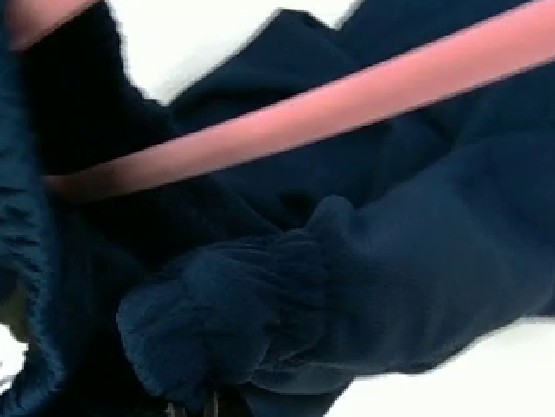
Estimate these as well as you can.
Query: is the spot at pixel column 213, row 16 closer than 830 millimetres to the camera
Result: Yes.
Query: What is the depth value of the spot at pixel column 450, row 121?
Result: It's roughly 37.6 centimetres from the lens.
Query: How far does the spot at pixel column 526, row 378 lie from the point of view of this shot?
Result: 37.1 centimetres from the camera.
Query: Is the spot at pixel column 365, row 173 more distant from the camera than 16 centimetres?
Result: Yes.
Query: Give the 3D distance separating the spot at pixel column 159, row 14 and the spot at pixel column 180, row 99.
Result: I get 6.7 centimetres.
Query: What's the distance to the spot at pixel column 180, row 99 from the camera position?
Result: Close to 41.9 centimetres.
